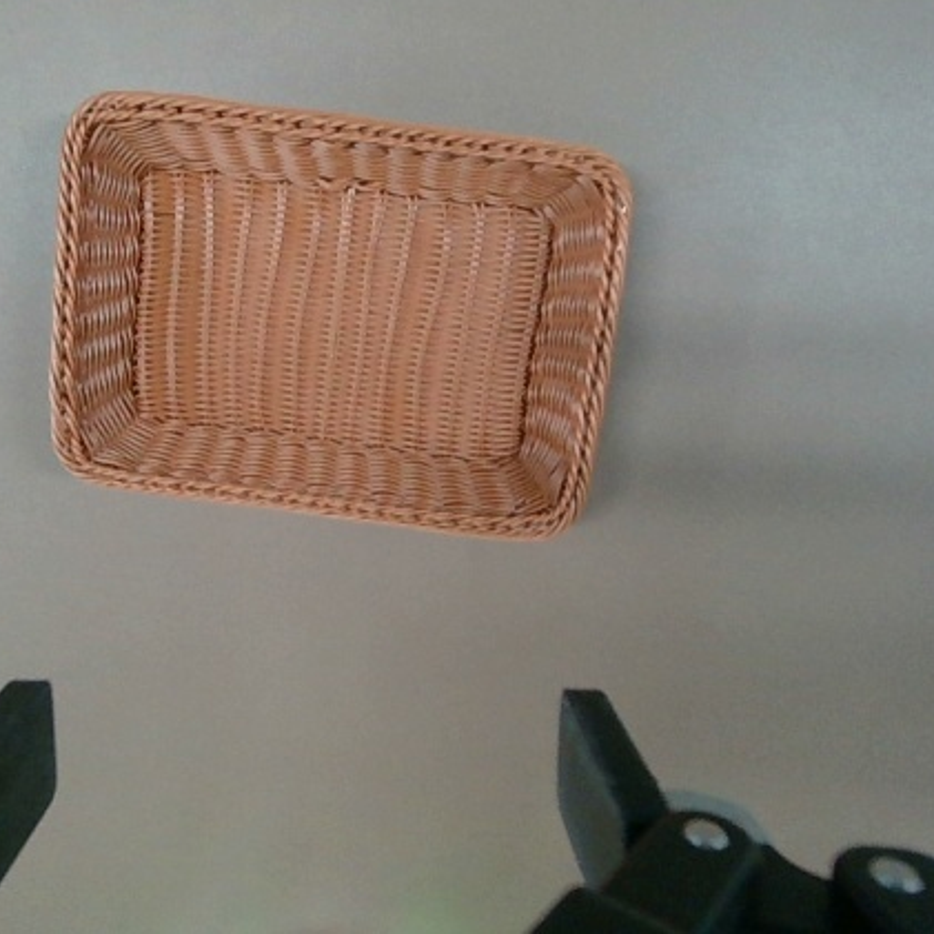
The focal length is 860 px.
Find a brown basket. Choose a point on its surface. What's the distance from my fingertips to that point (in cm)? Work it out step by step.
Where the fingertips would meet: at (307, 736), depth ≈ 16.4 cm
Brown basket: at (338, 313), depth ≈ 58.6 cm
Forward = object depth - fingertip depth = 58.6 - 16.4 = 42.2 cm
Right of the fingertips ≈ -0.6 cm
Down from the fingertips ≈ -12.8 cm
Total distance = sqrt(forward^2 + right^2 + down^2) = sqrt(42.2^2 + (-0.6)^2 + (-12.8)^2) = 44.1 cm
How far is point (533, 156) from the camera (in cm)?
50.3
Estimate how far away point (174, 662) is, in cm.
64.1
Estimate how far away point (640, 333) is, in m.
0.586
